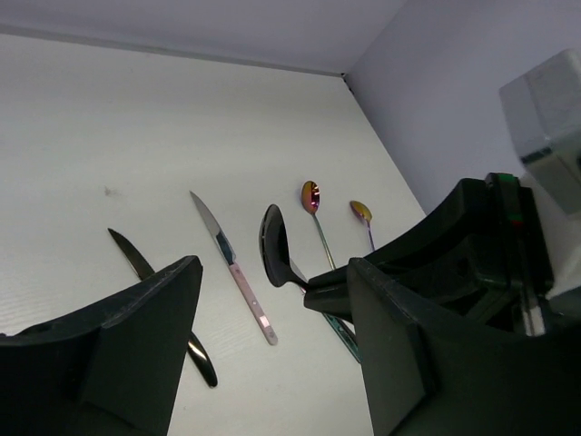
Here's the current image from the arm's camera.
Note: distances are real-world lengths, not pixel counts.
> What's the as-the-crow-flies distance from point (x=312, y=35) to point (x=388, y=337)?
Looks like 79.5 centimetres.
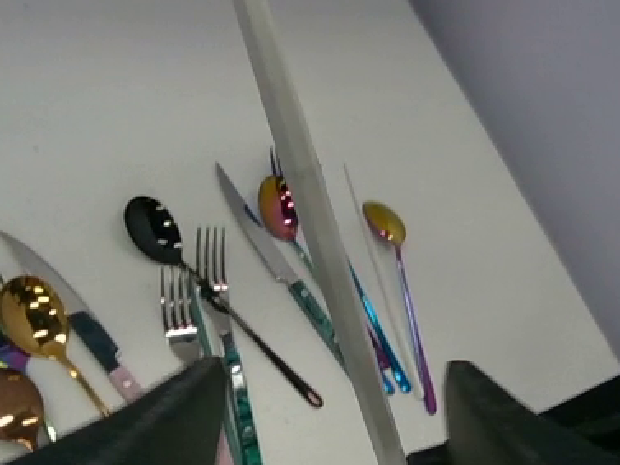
> What's the as-the-crow-flies distance from point (x=555, y=35) to point (x=137, y=58)?
Looks like 44.3 centimetres.
